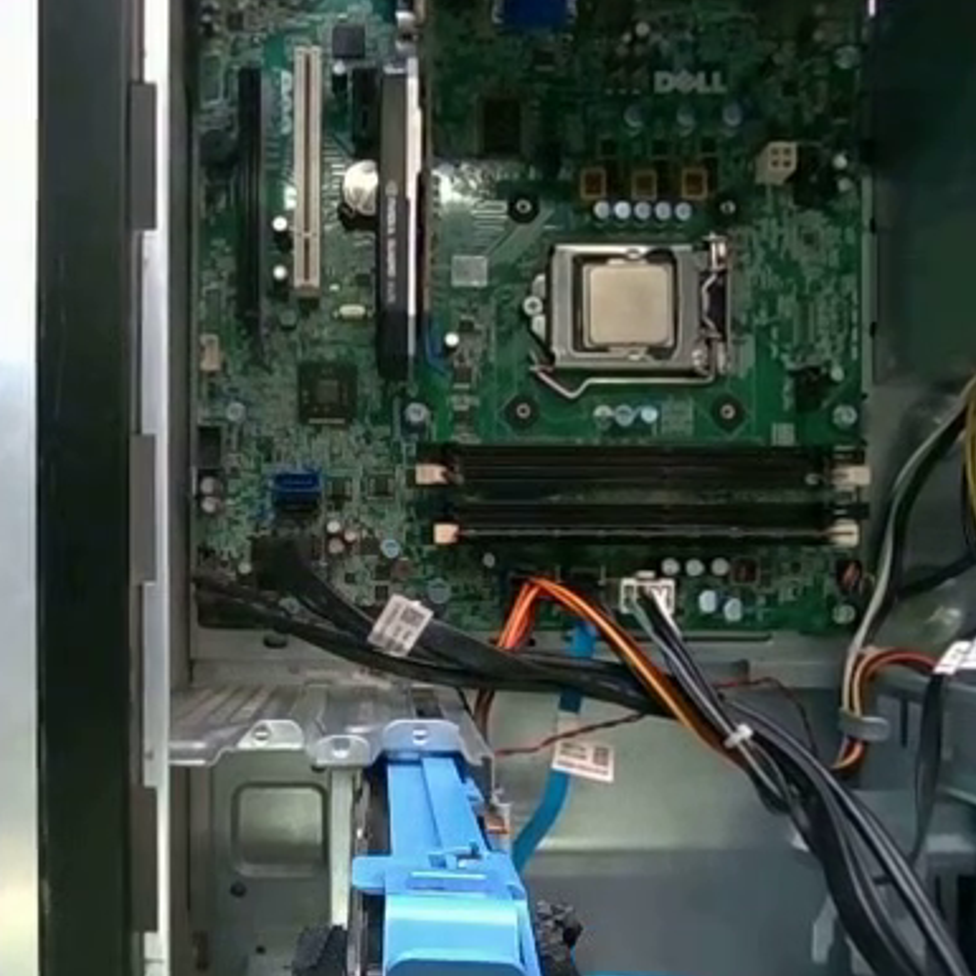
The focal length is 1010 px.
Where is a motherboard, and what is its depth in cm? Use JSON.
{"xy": [528, 262], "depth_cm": 36.5}
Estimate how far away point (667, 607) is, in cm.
34.1
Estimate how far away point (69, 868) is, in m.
0.211
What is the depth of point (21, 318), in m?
0.383
